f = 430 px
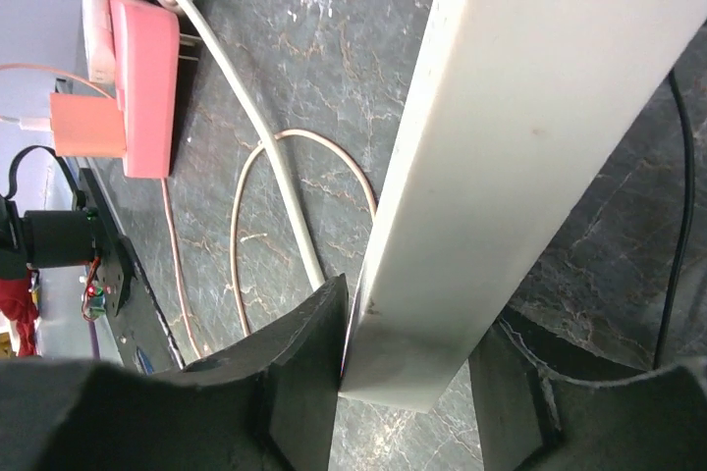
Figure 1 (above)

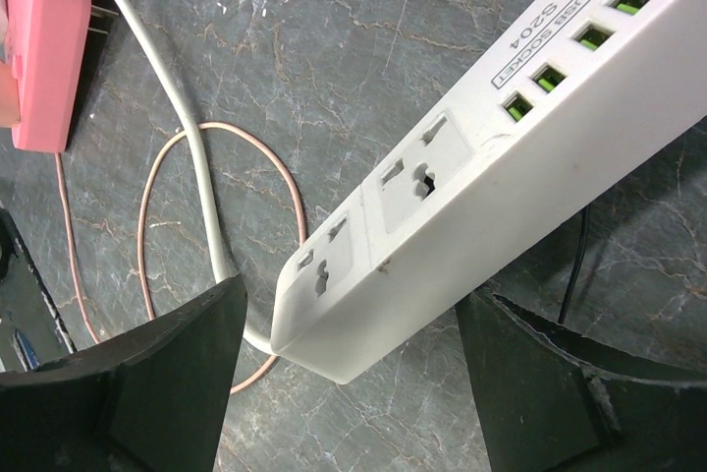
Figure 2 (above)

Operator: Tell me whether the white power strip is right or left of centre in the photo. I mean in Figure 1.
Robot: right
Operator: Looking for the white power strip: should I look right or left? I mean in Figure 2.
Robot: right
